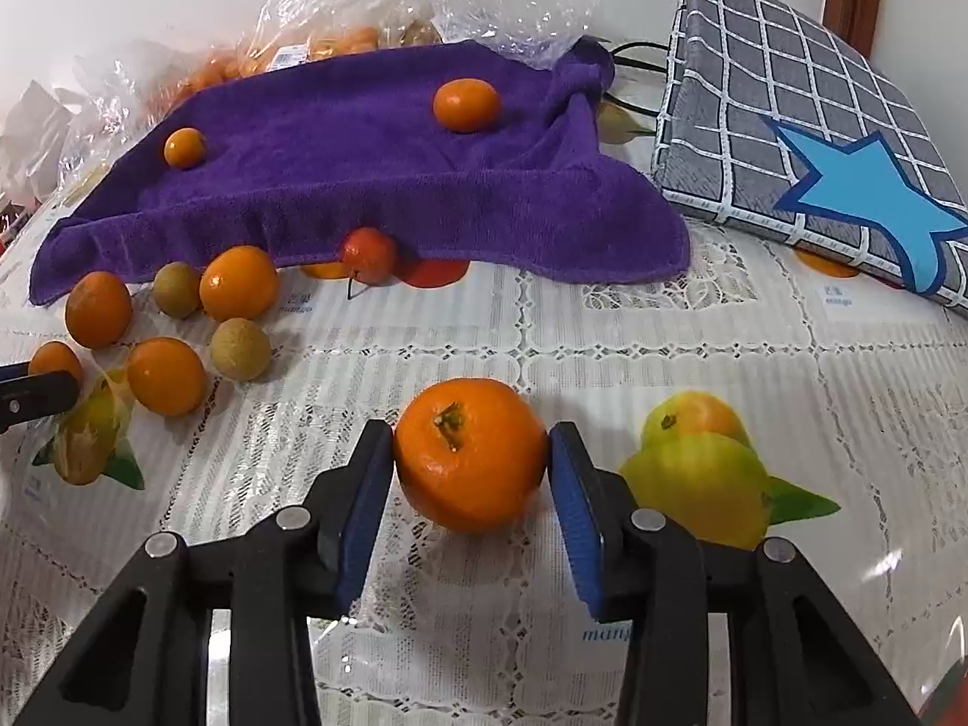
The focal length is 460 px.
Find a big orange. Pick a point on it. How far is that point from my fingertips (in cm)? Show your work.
Where the fingertips would meet: at (473, 443), depth ~ 12.9 cm
Big orange: at (471, 447), depth ~ 9.9 cm
Forward = object depth - fingertip depth = 9.9 - 12.9 = -3.0 cm
Right of the fingertips ~ -0.1 cm
Down from the fingertips ~ -0.8 cm
Total distance = sqrt(forward**2 + right**2 + down**2) = sqrt((-3.0)**2 + (-0.1)**2 + (-0.8)**2) = 3.1 cm
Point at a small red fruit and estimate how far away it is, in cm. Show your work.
Location: (369, 251)
Opposite edges: (344, 240), (393, 270)
Size in the image = sqrt((393 - 344)**2 + (270 - 240)**2) = 57 px
True size ~ 2.4 cm
Depth = focal length * true size / size in the image = 460 * 2.4 / 57 = 19.4 cm
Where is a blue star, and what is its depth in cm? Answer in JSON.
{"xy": [830, 191], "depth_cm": 17.9}
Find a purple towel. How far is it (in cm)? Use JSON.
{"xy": [328, 148], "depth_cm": 27.1}
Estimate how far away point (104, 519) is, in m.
0.123
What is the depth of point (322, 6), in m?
0.383
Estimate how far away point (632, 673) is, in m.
0.044
